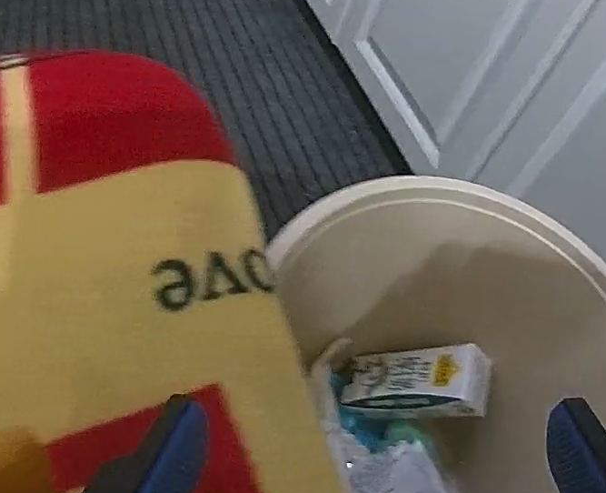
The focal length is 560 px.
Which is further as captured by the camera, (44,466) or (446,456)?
(446,456)

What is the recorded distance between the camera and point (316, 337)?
0.409m

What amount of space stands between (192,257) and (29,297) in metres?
0.056

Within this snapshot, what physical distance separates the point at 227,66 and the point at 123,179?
916 mm

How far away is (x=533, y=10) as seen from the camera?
0.607 metres

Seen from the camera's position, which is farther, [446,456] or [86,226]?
[446,456]

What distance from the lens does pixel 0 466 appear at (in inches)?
5.14

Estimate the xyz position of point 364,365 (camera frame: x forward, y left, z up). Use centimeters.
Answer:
(46.3, -5.1, -10.0)

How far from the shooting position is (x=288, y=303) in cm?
31.8

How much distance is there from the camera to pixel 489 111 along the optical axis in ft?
2.379

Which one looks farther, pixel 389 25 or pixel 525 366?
pixel 389 25

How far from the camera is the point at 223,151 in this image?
22.4 cm

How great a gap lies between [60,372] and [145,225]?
0.192 ft

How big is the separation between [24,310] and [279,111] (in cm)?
88.3

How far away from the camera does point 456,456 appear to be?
488 millimetres

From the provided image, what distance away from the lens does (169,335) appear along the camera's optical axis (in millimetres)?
166

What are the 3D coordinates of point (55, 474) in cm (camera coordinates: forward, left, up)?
(13.4, 7.0, -6.1)

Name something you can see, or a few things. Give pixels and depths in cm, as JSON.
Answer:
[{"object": "small milk carton", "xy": [422, 380], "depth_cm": 41.1}, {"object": "round cream trash bin", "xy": [431, 189], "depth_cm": 32.8}]
